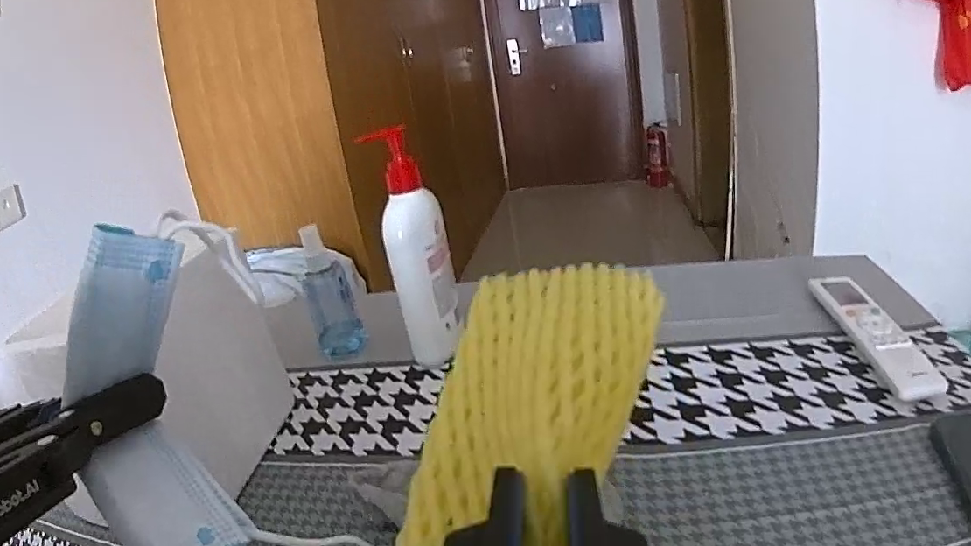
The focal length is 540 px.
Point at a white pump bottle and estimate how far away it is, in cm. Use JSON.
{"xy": [416, 267], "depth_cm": 41.0}
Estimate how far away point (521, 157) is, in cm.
377.1
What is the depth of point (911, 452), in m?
0.29
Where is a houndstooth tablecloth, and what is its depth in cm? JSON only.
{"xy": [762, 381], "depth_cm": 38.0}
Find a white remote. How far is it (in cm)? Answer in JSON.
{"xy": [880, 337], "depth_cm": 37.2}
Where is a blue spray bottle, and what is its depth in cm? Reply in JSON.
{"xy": [329, 302], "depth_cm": 46.6}
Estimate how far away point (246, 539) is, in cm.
15.2
